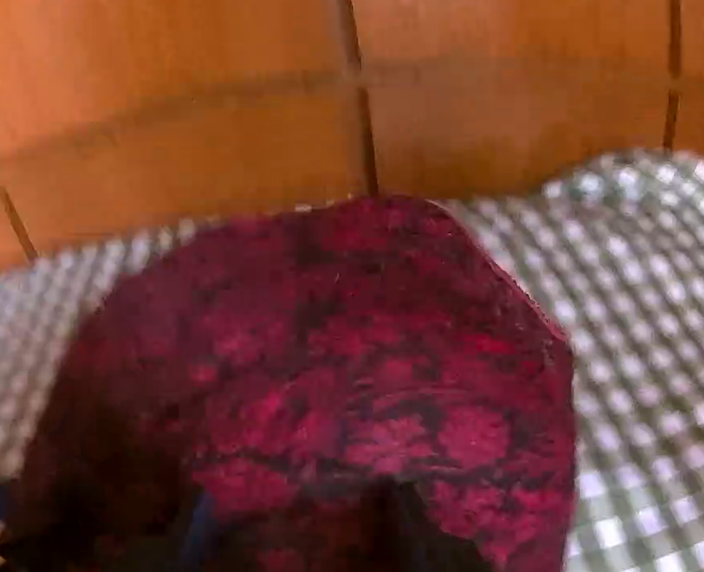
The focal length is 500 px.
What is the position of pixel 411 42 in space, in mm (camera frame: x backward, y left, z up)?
(-429, -60, 231)

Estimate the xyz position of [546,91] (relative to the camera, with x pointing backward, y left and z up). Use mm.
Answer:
(-466, -203, 209)

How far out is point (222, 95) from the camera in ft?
1.43

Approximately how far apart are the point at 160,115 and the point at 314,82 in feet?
0.48

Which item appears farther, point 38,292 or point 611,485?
point 38,292

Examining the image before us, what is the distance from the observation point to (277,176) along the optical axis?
0.49 meters

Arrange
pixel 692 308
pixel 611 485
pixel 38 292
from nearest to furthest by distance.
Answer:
pixel 611 485, pixel 692 308, pixel 38 292

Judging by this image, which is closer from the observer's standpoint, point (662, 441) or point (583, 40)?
point (662, 441)

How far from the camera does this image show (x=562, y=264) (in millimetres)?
365

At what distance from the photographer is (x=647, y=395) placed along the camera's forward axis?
0.26 m

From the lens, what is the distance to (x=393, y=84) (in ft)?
1.48

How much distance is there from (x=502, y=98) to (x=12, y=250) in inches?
21.83

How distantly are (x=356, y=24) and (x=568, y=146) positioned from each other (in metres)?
0.26

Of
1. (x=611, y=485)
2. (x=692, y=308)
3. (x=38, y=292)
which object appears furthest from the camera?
(x=38, y=292)

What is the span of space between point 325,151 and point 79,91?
24.9 cm

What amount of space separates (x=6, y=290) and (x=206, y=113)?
0.912 ft

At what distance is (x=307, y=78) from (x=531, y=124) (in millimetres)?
230

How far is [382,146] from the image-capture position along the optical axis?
0.48m

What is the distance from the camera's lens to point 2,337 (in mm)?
371

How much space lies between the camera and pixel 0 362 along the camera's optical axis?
0.34 meters

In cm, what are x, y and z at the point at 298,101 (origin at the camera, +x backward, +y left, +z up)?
(-45.0, 4.6, 17.7)

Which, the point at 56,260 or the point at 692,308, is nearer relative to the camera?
the point at 692,308

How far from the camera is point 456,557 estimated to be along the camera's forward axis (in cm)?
8.3
